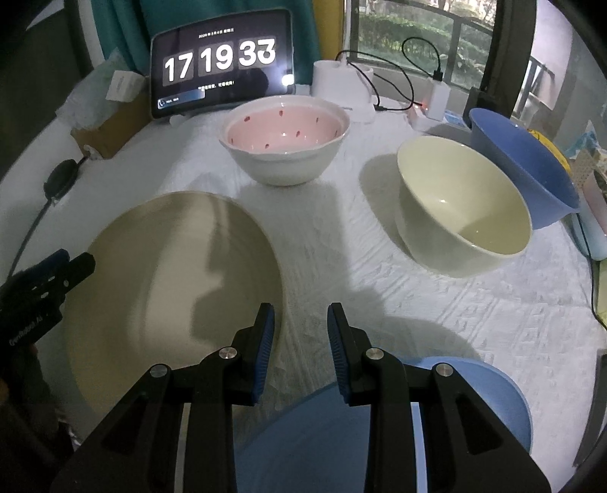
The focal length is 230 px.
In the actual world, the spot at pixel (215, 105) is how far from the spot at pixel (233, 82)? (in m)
0.047 metres
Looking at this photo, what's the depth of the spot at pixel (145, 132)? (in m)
0.304 metres
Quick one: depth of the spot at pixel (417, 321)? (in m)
0.142 metres
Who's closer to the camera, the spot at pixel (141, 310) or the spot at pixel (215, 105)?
the spot at pixel (141, 310)
